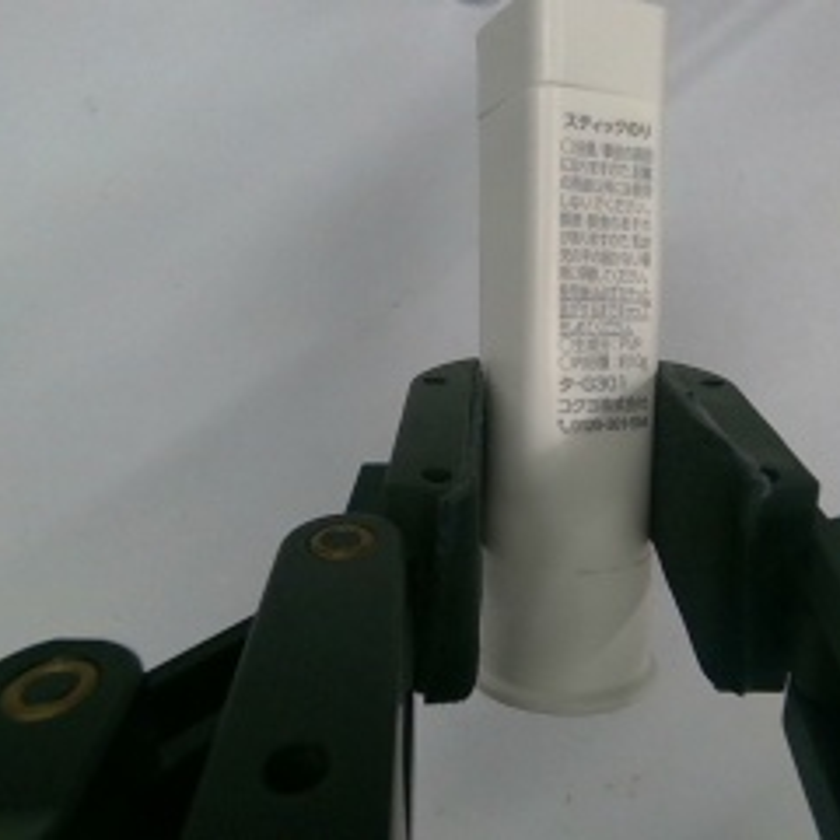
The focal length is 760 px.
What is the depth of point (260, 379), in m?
0.16
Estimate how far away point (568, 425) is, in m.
0.10
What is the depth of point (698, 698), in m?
0.17
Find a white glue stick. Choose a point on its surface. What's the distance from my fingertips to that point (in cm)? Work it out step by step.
Where the fingertips would meet: at (582, 434), depth ≈ 11.2 cm
White glue stick: at (572, 351), depth ≈ 9.6 cm
Forward = object depth - fingertip depth = 9.6 - 11.2 = -1.6 cm
Right of the fingertips ≈ -0.3 cm
Down from the fingertips ≈ -1.1 cm
Straight-line distance = √(forward² + right² + down²) = √((-1.6)² + (-0.3)² + (-1.1)²) = 2.0 cm
